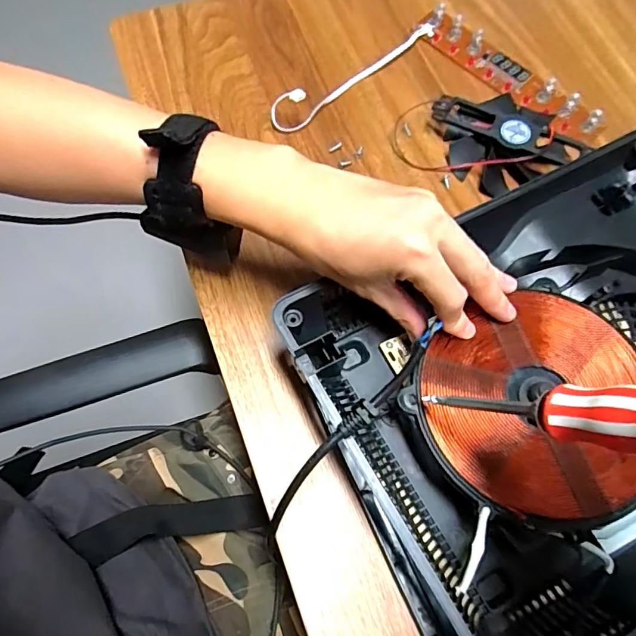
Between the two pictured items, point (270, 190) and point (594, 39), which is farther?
point (594, 39)

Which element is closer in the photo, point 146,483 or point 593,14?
point 146,483

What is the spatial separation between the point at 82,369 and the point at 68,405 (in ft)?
0.118

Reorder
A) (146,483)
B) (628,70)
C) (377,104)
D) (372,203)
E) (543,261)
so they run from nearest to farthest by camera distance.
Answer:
(372,203), (543,261), (146,483), (377,104), (628,70)

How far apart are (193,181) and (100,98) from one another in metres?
0.077

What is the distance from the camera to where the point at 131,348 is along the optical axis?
1.451ft

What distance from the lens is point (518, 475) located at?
0.951 feet

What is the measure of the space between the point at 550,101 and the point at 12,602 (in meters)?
0.606

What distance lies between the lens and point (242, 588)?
0.394m

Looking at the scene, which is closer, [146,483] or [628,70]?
[146,483]

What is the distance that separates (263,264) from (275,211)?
11.4 centimetres

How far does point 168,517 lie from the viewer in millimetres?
398

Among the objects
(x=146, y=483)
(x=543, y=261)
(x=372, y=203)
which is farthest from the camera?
(x=146, y=483)

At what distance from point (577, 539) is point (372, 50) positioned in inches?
17.91

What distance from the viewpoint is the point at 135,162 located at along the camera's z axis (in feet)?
0.906

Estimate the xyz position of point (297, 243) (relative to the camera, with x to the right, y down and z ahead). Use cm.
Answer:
(-1.4, -4.4, 29.4)

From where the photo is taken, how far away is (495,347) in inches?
12.88

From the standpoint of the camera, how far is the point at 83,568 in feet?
1.056

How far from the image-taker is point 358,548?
309 millimetres

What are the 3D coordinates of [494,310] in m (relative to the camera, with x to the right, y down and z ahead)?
(0.113, -0.003, 0.322)

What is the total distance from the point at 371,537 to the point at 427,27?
1.592ft

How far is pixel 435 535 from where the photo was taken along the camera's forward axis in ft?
0.981

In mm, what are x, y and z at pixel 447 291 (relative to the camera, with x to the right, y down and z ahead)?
(74, -14, 285)
